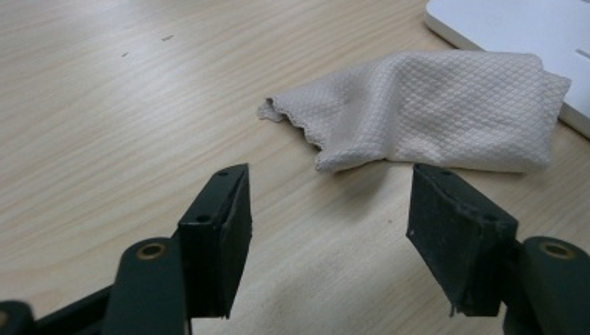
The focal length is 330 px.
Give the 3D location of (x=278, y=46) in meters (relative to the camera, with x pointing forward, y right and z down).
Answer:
(0.235, -0.011, -0.085)

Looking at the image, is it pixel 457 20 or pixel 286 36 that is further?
pixel 286 36

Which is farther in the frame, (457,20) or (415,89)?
(457,20)

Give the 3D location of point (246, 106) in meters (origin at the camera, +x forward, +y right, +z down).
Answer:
(0.200, -0.029, -0.036)

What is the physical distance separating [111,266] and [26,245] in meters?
0.045

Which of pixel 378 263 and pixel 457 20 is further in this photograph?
pixel 457 20

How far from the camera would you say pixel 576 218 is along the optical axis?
14.2 cm

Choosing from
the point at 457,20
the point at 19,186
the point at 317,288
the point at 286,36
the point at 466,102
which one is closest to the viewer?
the point at 317,288

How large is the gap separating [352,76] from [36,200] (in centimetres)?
17.2

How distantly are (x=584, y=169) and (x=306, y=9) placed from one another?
21.0cm

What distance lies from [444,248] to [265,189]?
0.098 m

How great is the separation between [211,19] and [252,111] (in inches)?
4.53

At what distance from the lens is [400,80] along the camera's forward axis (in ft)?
0.518

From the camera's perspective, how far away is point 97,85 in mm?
224

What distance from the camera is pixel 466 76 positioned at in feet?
0.507

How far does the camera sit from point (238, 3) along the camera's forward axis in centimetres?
27.5

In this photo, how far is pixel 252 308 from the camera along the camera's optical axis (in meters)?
0.132

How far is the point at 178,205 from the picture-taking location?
0.163 metres

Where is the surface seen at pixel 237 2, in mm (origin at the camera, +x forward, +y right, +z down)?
(276, -48, -137)

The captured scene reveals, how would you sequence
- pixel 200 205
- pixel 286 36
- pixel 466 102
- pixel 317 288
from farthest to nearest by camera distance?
pixel 286 36 → pixel 466 102 → pixel 317 288 → pixel 200 205

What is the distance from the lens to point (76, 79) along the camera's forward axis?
23.0 centimetres

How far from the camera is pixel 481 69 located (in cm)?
15.3

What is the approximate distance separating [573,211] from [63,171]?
25.2 centimetres
